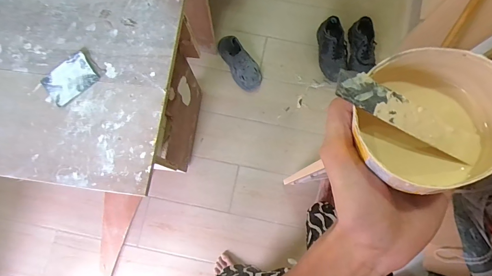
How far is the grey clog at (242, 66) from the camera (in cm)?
137.5
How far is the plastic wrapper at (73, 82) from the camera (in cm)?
71.3
